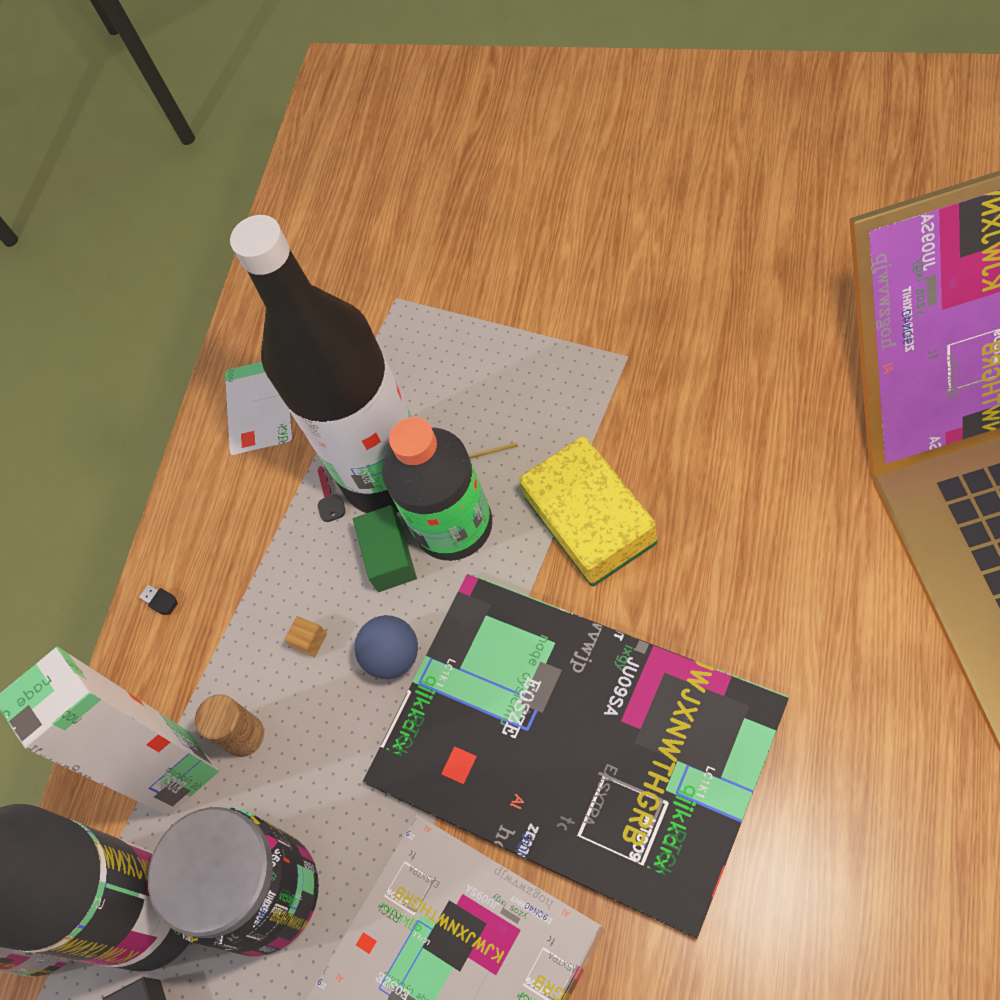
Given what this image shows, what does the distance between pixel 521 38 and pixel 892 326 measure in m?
1.613

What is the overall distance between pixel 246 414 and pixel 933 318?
0.548m

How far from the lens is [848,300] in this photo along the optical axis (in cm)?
94.2

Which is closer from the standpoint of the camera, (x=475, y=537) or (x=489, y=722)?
(x=489, y=722)

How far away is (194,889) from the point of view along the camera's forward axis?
71.7 cm

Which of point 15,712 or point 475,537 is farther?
point 475,537

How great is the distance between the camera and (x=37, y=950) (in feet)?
2.197

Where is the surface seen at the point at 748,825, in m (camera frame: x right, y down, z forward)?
(0.165, 0.216, 0.779)

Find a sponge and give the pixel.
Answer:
[589,510]

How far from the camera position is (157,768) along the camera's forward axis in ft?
2.594

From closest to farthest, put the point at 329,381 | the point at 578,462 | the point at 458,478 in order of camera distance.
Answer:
the point at 329,381 → the point at 458,478 → the point at 578,462

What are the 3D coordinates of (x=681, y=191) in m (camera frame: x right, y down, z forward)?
(0.158, -0.268, 1.018)

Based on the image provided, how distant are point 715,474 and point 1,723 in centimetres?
129.9

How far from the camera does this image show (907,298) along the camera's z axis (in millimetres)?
770

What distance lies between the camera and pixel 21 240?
218.1 cm

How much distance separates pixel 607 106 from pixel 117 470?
1.154m

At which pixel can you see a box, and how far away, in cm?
(104,733), 71.8 cm

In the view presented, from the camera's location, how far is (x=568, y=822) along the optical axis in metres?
0.789

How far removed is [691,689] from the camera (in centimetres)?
81.5
